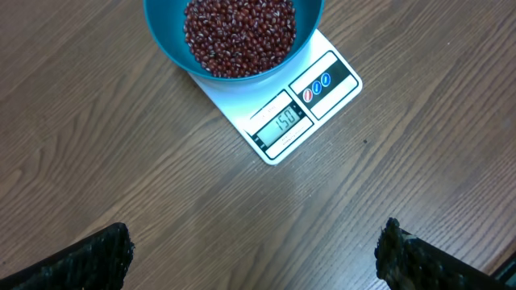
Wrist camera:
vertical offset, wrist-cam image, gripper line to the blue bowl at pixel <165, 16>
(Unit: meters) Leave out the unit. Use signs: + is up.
0.074

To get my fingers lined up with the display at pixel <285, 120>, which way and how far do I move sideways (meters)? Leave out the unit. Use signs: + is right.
0.032

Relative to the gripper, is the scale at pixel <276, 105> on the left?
No.

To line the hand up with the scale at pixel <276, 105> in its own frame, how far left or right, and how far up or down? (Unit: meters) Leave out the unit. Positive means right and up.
[0.022, -0.023]

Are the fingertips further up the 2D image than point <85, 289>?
Yes.

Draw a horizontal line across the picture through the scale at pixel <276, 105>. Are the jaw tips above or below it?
Below.

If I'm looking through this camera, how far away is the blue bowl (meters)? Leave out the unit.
0.268

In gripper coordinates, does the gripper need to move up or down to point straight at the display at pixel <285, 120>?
down

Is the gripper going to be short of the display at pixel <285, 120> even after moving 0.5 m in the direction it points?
No.

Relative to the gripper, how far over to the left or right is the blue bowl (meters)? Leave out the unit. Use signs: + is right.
-0.096

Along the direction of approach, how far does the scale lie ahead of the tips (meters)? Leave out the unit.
0.231

